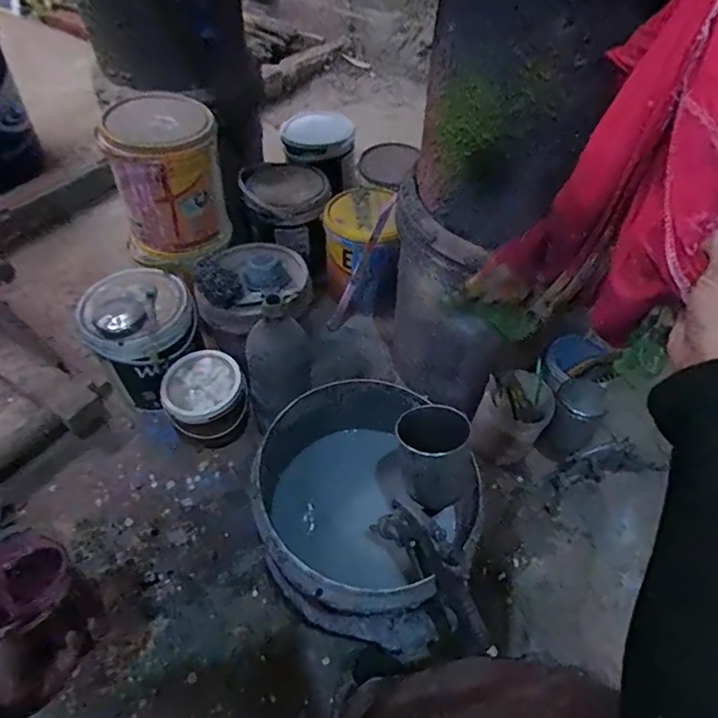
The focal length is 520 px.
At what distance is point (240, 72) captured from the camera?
3.473 feet

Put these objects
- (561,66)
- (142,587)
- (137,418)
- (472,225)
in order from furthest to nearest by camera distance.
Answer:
(137,418)
(142,587)
(472,225)
(561,66)

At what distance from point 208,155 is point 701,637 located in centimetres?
92.0

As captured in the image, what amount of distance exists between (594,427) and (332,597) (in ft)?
1.753

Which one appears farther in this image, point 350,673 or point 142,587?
point 142,587

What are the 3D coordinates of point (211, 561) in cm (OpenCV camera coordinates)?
(-23.3, 31.8, 81.3)

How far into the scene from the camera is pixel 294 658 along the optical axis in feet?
2.380

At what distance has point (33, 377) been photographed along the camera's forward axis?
100.3cm

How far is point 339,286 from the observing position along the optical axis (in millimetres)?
1136

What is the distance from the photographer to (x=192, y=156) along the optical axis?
2.923 feet

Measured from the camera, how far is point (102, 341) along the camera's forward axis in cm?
86.2

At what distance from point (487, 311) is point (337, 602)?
41.7cm

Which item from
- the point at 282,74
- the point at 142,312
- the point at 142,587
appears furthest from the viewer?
the point at 282,74

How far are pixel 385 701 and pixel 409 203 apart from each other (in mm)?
625

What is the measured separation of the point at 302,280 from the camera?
90.6 cm

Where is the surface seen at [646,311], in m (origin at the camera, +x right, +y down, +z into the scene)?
(0.235, -0.039, 0.423)

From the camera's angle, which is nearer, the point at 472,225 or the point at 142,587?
the point at 472,225

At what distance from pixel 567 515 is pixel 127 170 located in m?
0.956

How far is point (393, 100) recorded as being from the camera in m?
2.068

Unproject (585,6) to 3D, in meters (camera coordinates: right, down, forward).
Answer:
(0.193, -0.299, 0.440)

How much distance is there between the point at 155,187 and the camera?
2.923 feet

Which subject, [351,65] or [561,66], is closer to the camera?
[561,66]

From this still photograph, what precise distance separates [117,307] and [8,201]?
79.0 centimetres
